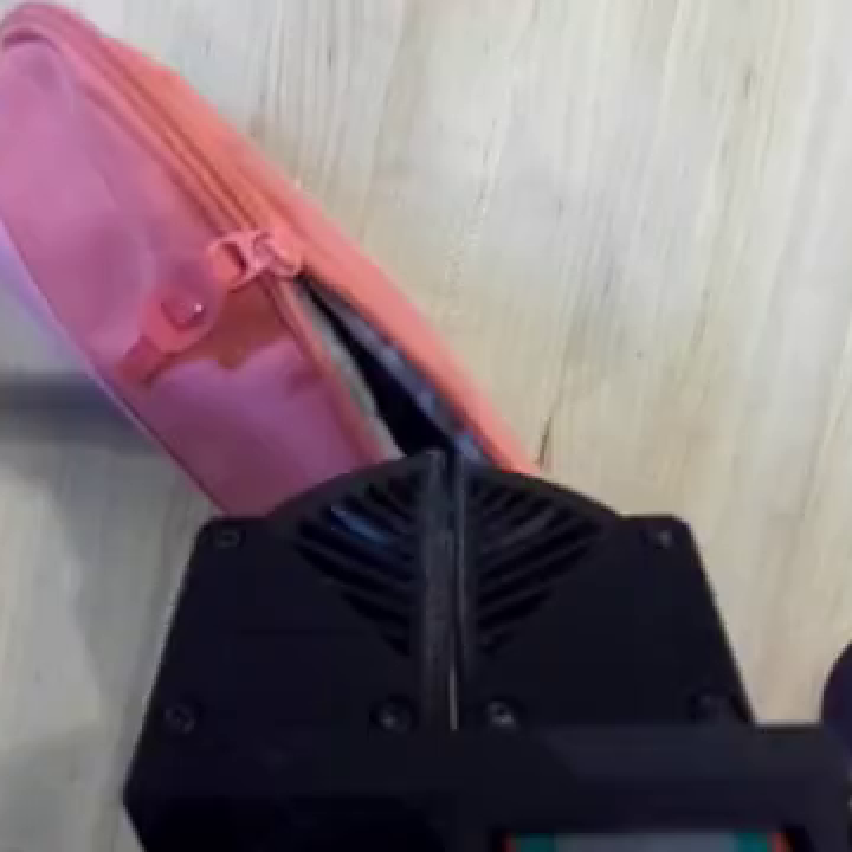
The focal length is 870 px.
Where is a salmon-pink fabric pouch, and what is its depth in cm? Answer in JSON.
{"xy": [261, 346], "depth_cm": 22.2}
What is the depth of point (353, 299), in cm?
21.8
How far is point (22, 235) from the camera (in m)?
0.235
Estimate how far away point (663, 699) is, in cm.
12.7
